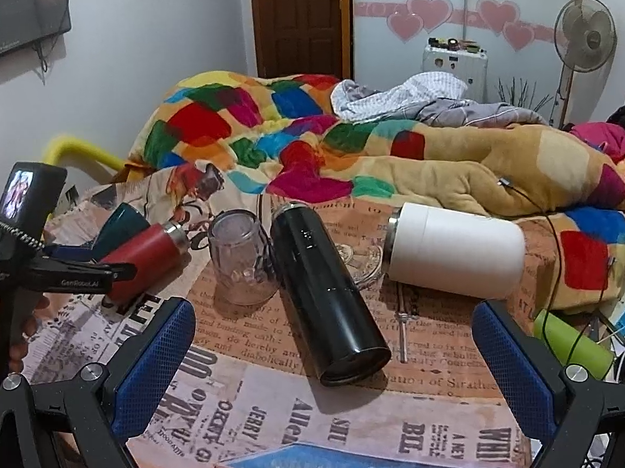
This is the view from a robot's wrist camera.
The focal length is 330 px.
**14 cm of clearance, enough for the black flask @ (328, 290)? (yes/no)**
Yes

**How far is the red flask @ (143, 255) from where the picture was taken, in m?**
0.344 m

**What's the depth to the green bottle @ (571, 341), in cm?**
37.2 cm

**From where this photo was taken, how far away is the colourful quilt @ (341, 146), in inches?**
31.7 in

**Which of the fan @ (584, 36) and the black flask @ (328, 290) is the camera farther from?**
The fan

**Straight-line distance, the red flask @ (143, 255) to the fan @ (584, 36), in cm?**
189.3 cm

